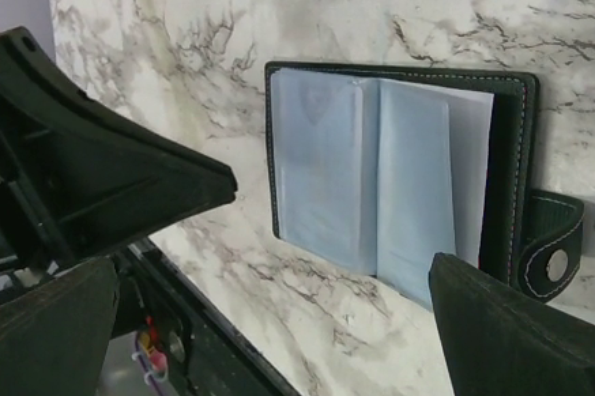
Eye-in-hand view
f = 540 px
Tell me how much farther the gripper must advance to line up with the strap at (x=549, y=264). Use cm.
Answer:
Roughly 0.9 cm
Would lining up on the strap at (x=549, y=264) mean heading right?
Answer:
Yes
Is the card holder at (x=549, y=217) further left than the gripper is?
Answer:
No
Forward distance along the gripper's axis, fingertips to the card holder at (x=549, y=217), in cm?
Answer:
Roughly 3.3 cm
